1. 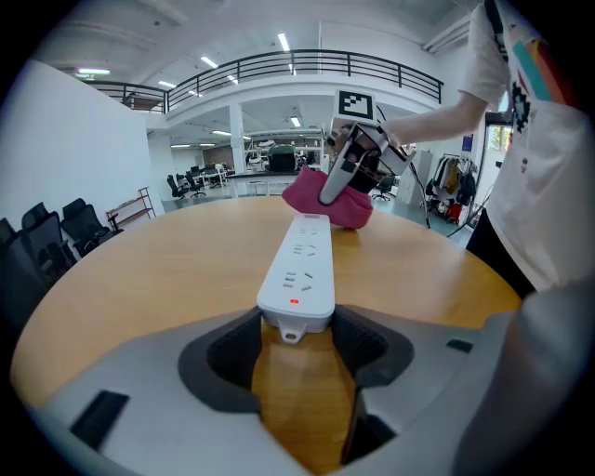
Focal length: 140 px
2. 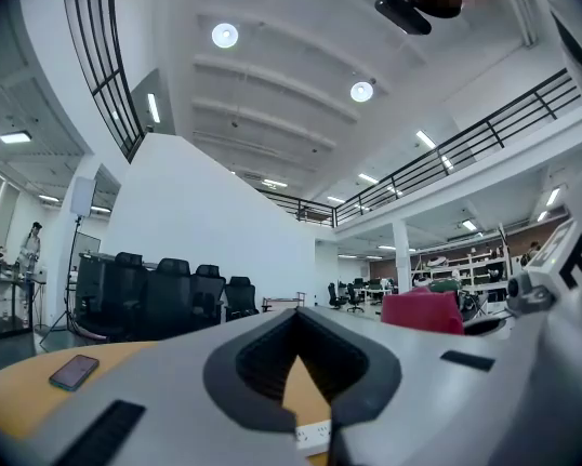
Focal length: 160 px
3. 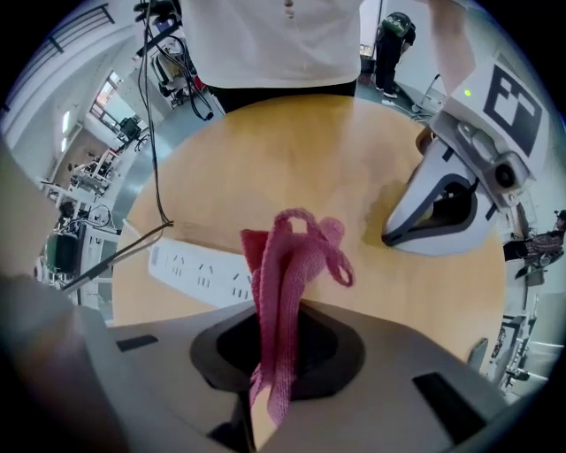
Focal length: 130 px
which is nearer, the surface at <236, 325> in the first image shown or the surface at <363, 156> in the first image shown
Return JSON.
{"estimate": "surface at <236, 325> in the first image shown"}
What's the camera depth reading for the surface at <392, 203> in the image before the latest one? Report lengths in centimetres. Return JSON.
{"estimate_cm": 387}
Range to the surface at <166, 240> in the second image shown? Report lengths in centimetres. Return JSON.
{"estimate_cm": 241}
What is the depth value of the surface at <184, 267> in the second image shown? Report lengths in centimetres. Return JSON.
{"estimate_cm": 164}
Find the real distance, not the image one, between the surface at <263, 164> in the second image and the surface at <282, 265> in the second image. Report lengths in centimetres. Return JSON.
{"estimate_cm": 555}
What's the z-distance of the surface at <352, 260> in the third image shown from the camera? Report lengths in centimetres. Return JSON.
{"estimate_cm": 13}
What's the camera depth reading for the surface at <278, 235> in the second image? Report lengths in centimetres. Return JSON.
{"estimate_cm": 359}
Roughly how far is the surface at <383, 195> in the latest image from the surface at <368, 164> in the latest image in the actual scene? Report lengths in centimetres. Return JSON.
{"estimate_cm": 5}
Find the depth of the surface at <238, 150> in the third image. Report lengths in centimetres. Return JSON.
{"estimate_cm": 18}
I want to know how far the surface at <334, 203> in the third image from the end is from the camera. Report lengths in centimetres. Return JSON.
{"estimate_cm": 22}
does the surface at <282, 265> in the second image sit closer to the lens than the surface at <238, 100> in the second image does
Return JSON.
{"estimate": true}
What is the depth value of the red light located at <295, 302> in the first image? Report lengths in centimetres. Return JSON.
{"estimate_cm": 9}
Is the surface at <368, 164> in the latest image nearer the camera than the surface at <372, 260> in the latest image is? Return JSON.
{"estimate": false}
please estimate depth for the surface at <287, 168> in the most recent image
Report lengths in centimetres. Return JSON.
{"estimate_cm": 16}
